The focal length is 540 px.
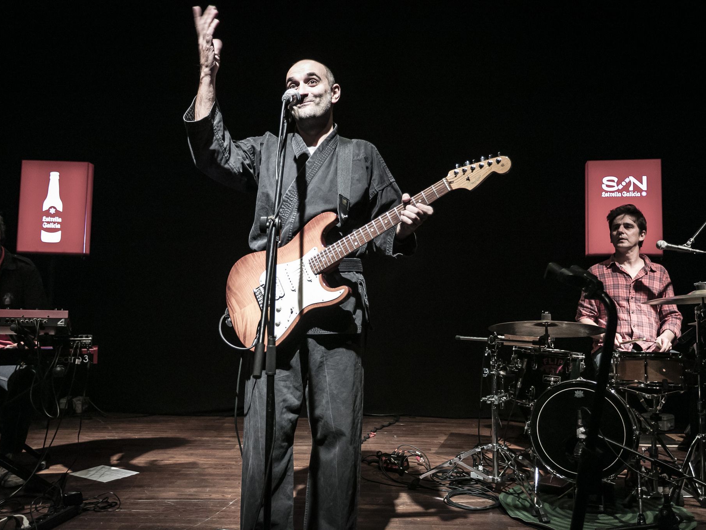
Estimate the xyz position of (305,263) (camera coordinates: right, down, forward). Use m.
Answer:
(-0.16, 0.00, 1.83)

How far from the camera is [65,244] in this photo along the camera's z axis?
15.6 ft

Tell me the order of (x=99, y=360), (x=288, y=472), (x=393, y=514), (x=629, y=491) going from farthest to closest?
(x=99, y=360)
(x=629, y=491)
(x=393, y=514)
(x=288, y=472)

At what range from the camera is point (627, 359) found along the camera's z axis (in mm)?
2913

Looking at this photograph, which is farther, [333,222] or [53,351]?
[53,351]

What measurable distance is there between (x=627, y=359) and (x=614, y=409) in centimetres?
29

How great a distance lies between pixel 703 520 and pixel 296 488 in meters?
2.06

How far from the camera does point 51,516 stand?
93.3 inches

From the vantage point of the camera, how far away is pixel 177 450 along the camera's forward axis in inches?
152

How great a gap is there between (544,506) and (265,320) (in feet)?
6.61

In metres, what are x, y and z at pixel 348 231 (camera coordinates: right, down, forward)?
(-0.02, -0.12, 1.99)

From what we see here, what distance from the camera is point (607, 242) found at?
4514mm

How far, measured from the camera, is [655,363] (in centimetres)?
287

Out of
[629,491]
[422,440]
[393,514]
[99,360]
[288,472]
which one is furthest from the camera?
[99,360]

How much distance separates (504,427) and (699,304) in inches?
79.0

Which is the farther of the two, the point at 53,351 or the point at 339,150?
the point at 53,351

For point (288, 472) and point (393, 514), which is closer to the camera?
point (288, 472)

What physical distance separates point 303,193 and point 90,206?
3.68m

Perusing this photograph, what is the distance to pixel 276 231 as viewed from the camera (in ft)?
5.03

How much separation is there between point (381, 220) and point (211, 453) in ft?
8.64

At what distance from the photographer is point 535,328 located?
308 cm

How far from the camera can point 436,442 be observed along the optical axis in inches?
166

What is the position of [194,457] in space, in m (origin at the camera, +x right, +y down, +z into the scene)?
(-1.09, 1.31, 3.67)
